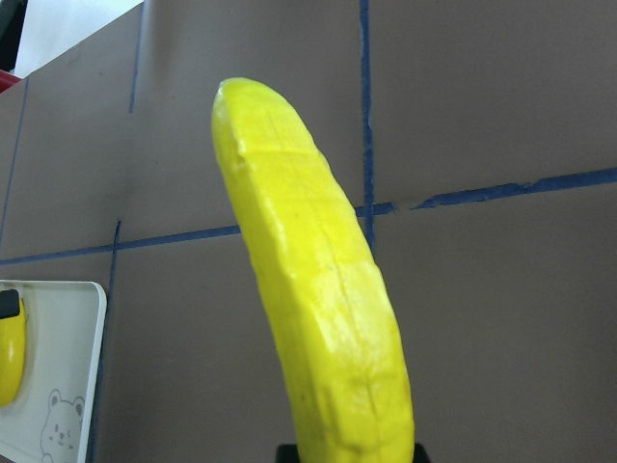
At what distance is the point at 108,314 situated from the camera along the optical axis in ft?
2.001

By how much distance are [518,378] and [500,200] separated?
131 millimetres

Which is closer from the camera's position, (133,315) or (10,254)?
(133,315)

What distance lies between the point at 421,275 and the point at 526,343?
91 mm

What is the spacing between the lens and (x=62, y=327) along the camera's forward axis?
0.670 meters

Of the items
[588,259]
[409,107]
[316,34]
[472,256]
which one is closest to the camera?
[588,259]

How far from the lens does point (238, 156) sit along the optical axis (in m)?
0.139

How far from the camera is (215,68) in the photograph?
1.897 feet

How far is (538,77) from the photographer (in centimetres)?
34.3

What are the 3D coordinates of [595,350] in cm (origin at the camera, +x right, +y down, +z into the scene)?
(18.6, 7.9, 29.0)

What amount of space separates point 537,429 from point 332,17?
1.390 feet

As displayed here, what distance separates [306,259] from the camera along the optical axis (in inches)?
4.92

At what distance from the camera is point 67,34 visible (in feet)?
3.567

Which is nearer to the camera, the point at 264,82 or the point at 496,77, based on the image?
the point at 496,77

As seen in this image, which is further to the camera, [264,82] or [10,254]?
[10,254]

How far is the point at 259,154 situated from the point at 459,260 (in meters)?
0.255

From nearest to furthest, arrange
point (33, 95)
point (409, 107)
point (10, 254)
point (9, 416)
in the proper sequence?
1. point (409, 107)
2. point (9, 416)
3. point (10, 254)
4. point (33, 95)

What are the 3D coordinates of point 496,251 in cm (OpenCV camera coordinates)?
(14.1, 1.6, 33.7)

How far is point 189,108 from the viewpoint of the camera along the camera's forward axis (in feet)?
1.947

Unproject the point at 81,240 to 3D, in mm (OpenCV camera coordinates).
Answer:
(-353, 17, 690)

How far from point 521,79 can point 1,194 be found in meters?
0.976

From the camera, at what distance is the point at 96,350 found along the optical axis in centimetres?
60.1

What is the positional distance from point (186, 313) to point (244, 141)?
1.378ft
